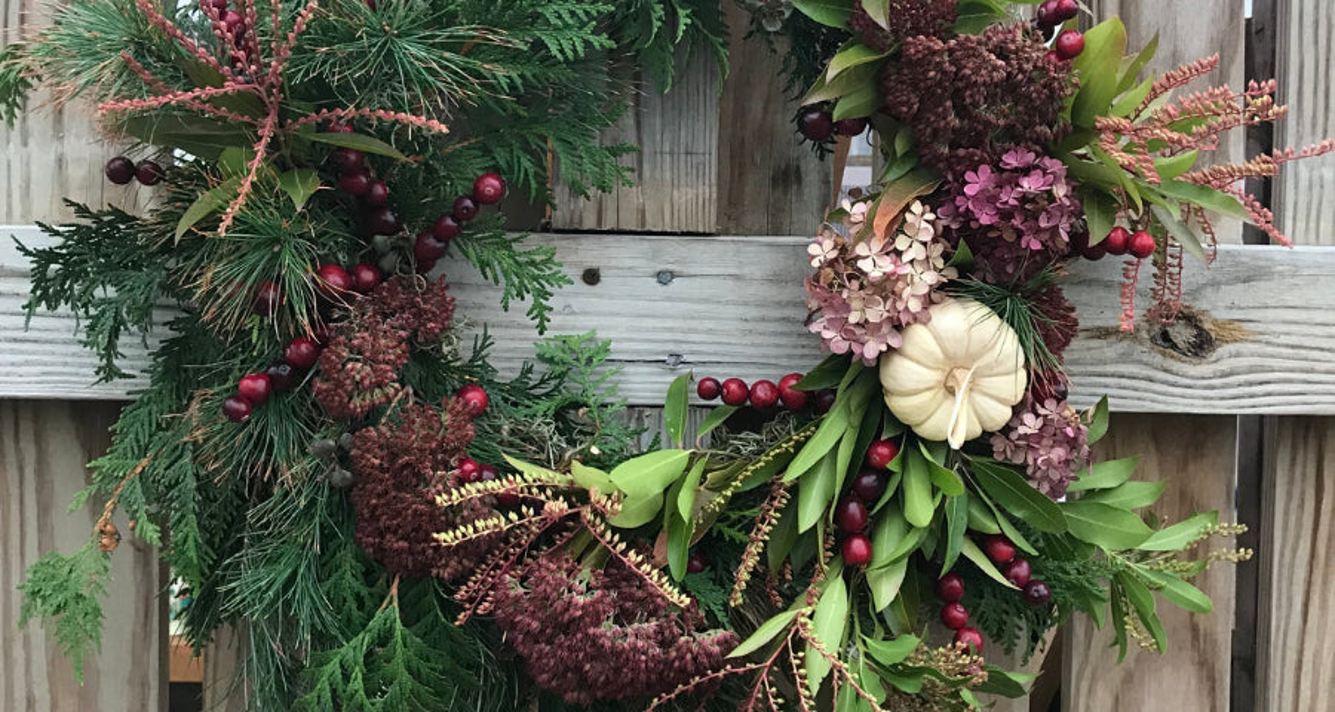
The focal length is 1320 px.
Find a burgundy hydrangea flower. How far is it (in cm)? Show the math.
Pixel: (1013, 215)
Edges: (953, 242), (1071, 183)
Size in the image = √((1071 - 953)² + (242 - 183)²) = 132 px
Physical size ≈ 6.5 cm
Depth = focal length · physical size / size in the image = 1320 · 6.5 / 132 = 65.0 cm
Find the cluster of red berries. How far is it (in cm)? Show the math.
Pixel: (764, 393)
Edges: (696, 387), (834, 398)
Size in the image = √((834 - 696)² + (398 - 387)²) = 138 px
Physical size ≈ 7.2 cm
Depth = focal length · physical size / size in the image = 1320 · 7.2 / 138 = 68.9 cm
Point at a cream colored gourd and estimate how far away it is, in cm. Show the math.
Pixel: (956, 373)
Edges: (901, 420), (1009, 327)
Size in the image = √((1009 - 901)² + (420 - 327)²) = 143 px
Physical size ≈ 7.1 cm
Depth = focal length · physical size / size in the image = 1320 · 7.1 / 143 = 65.5 cm
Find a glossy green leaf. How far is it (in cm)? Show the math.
Pixel: (1105, 525)
Edges: (1062, 511), (1148, 537)
Size in the image = √((1148 - 1062)² + (537 - 511)²) = 90 px
Physical size ≈ 4.6 cm
Depth = focal length · physical size / size in the image = 1320 · 4.6 / 90 = 67.5 cm
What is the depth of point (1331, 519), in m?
0.765
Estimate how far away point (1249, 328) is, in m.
0.726
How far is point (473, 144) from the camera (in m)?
0.676
